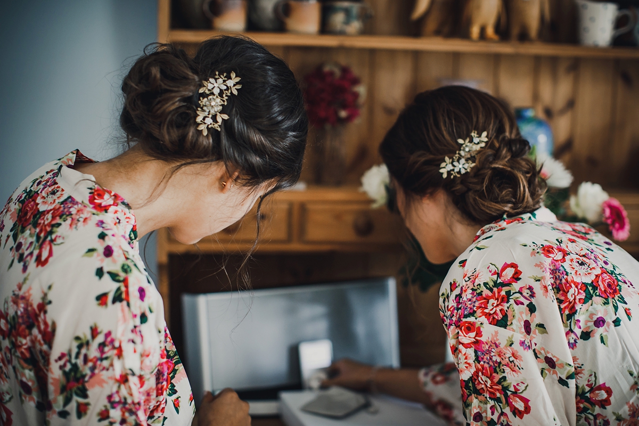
The dark red flower arrangement at (333, 95) has a width of 0.13 m.
The true length of the grey pouch on desk at (336, 403), not its pixel size, is 0.12 m.
The longest visible dimension of the pearl flower hair comb at (215, 100) is 0.09 m.
The distance from the blue ceramic pot at (534, 130) to the grey pouch on desk at (336, 403) is 0.74 m.
